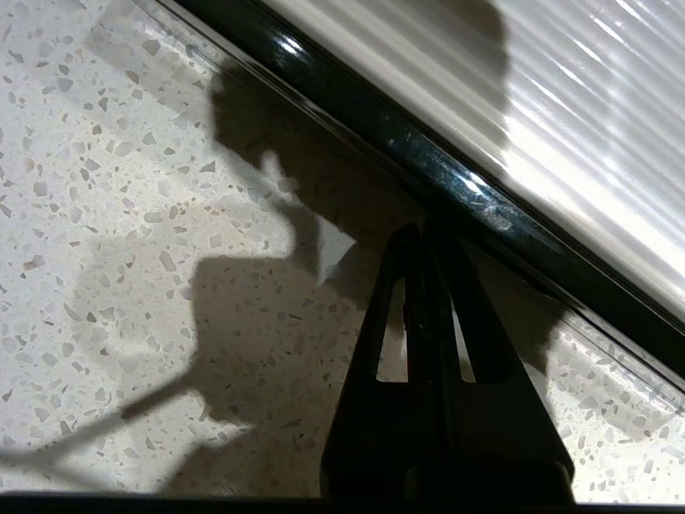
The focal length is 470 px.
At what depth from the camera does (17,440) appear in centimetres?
15.7

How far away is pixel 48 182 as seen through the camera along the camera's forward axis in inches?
5.92

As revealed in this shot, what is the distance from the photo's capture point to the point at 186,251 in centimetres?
15.1

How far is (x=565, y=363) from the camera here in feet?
0.491

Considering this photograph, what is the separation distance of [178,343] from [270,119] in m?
0.076

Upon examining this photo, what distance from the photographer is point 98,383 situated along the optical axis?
0.507 ft

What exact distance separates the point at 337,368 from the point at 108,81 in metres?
0.113

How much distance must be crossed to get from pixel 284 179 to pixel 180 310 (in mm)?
53

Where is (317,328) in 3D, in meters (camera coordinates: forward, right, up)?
(0.151, -0.008, -0.023)

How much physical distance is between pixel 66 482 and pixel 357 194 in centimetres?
13.3

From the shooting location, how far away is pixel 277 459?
0.509 ft

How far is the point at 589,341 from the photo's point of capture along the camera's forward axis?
5.74 inches

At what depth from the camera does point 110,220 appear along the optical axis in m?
0.151

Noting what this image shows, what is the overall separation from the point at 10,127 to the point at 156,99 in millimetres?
45

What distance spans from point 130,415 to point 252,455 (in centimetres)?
4.1

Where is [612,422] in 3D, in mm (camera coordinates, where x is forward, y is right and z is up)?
(152, 94, -57)

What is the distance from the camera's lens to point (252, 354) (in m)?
0.153

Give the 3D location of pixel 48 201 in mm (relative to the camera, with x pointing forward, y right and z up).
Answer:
(151, -90, 17)
